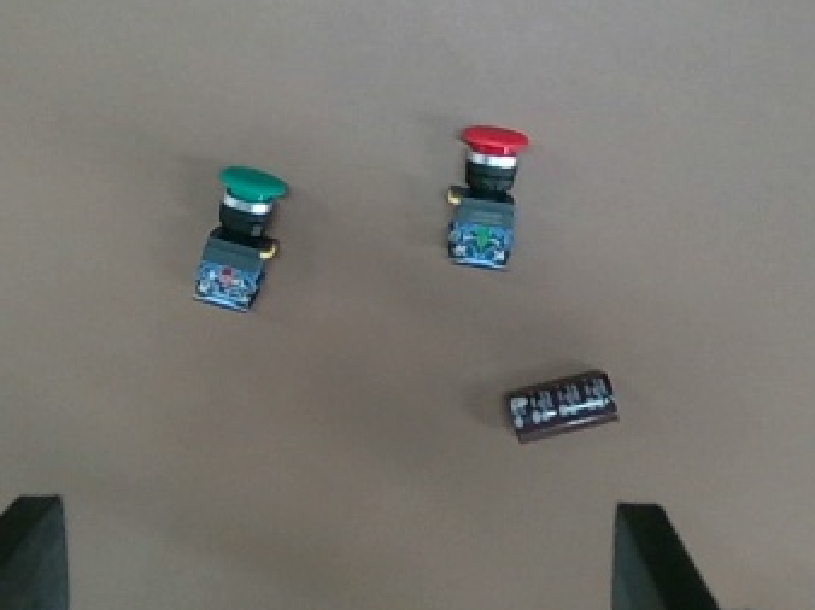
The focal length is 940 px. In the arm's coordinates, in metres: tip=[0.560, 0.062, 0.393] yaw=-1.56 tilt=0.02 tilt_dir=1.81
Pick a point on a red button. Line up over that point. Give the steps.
Red button: at (493, 141)
Going straight down, the gripper lands at: (402, 206)
Offset right in the image ≈ 0.051 m
Offset up in the image ≈ 0.040 m
Image right, in the arm's axes = (cos(yaw), sin(yaw)) = (cos(-1.56), sin(-1.56)) = (0.011, -1.000)
Image up, in the arm's axes = (-sin(yaw), cos(yaw)) = (1.000, 0.011)
Move = offset right × image right + offset up × image up = 0.051 × (0.011, -1.000) + 0.040 × (1.000, 0.011) = (0.041, -0.051) m
New position = tip + move = (0.560, 0.062) + (0.041, -0.051) = (0.601, 0.011) m
Length of the move = √(0.041² + (-0.051)²) = 0.065 m
Lined up before the move (within 0.02 m)? 0.065 ≥ 0.02, so no
